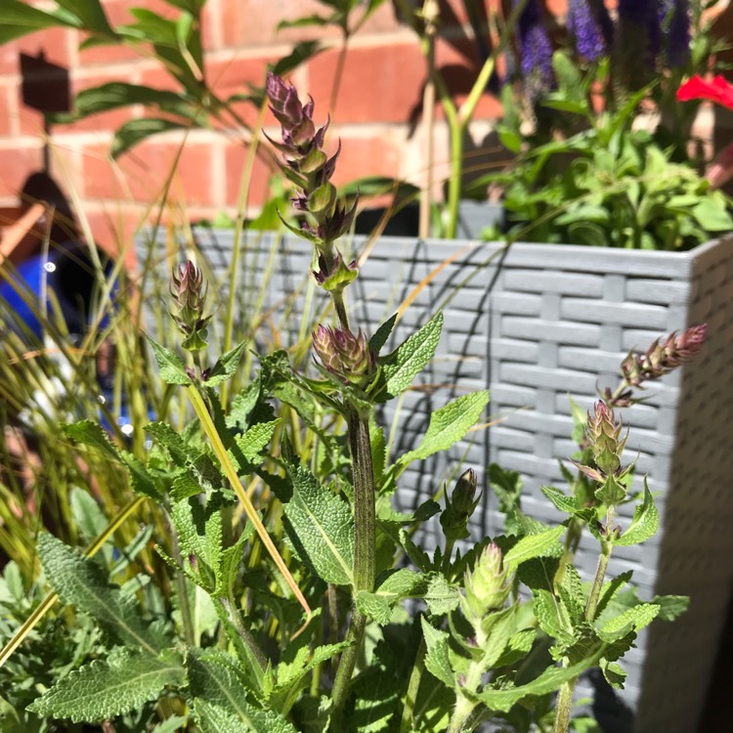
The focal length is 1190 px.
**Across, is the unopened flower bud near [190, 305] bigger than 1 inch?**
No.

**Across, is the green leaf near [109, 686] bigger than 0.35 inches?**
Yes.

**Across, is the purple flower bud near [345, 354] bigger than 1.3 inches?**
No.

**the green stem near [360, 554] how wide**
0.3 inches.

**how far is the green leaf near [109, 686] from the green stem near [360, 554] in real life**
4.3 inches.

